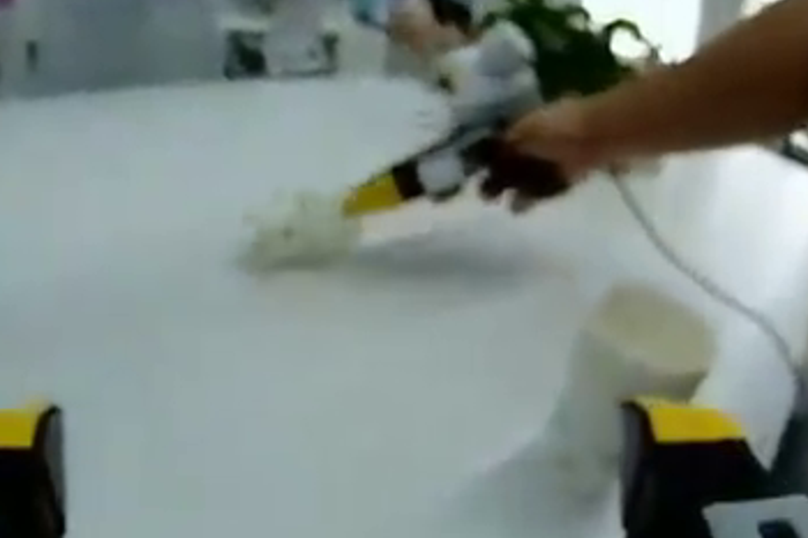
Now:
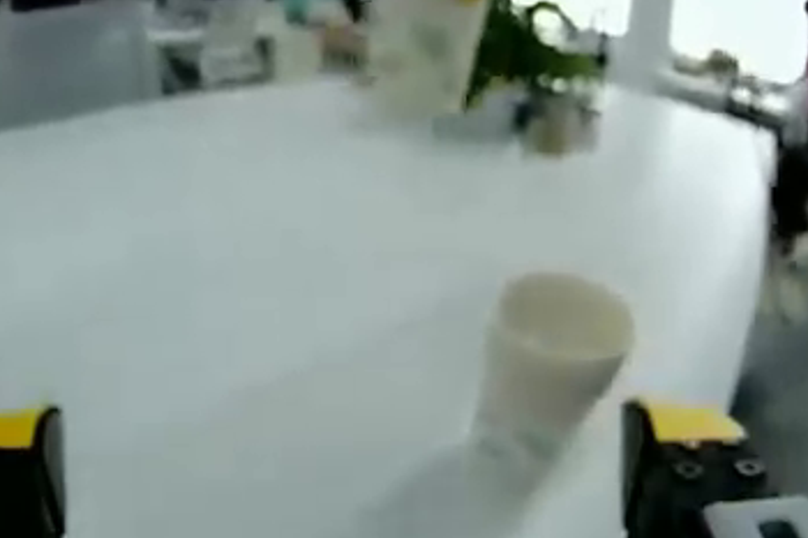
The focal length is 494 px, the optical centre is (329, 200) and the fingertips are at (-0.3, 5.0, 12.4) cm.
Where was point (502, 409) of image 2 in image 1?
[580, 418]
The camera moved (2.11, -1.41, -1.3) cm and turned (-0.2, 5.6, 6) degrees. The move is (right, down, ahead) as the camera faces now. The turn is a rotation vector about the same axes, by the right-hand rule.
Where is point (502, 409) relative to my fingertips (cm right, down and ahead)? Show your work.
Match in image 1: (580, 418)
Lens distortion: too large to triangulate
Estimated depth ≈ 22.6 cm
Right of the camera ≈ 8.8 cm
Down from the camera ≈ 10.7 cm
Offset = (right, down, depth) − fingertips = (8.8, 10.7, 22.6) − (-0.3, 5.0, 12.4) = (9.1, 5.7, 10.2) cm
Is that point where the fingertips would close? no
